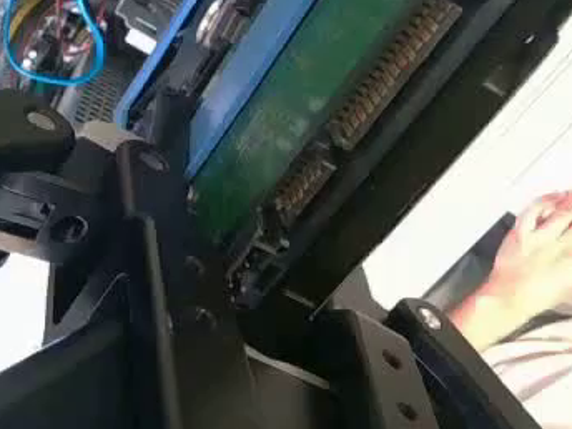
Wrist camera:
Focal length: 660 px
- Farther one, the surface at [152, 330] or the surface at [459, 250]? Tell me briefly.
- The surface at [459, 250] is further.
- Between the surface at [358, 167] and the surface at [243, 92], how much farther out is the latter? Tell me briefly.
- It's 23 millimetres farther away.
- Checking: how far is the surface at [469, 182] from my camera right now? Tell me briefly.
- Roughly 541 millimetres.
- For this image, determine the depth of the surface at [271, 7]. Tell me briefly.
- I'd say 126 millimetres.
